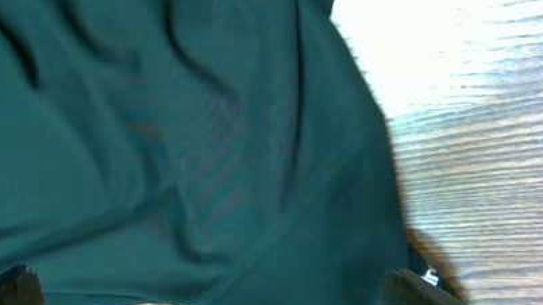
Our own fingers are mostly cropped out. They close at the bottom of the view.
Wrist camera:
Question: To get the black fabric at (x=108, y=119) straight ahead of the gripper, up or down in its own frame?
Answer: down

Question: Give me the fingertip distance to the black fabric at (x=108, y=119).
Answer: around 9.7 inches

